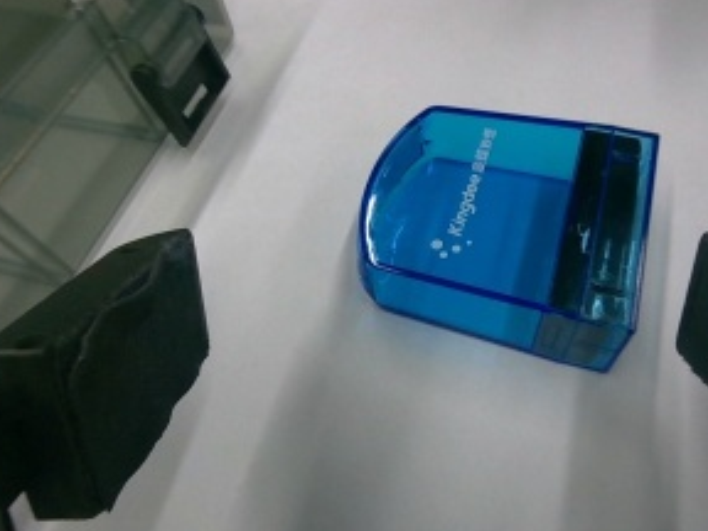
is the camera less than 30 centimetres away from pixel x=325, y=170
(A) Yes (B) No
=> (A) Yes
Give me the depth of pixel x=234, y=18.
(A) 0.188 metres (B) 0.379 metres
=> (A) 0.188 metres
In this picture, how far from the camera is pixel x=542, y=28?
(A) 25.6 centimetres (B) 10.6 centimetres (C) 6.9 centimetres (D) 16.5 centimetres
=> (D) 16.5 centimetres
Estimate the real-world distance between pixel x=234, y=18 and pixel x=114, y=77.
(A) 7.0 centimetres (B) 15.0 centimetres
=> (A) 7.0 centimetres
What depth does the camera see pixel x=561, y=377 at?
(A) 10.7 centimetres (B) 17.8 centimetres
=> (A) 10.7 centimetres
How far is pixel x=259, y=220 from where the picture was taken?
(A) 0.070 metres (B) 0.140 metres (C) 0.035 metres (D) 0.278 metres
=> (B) 0.140 metres
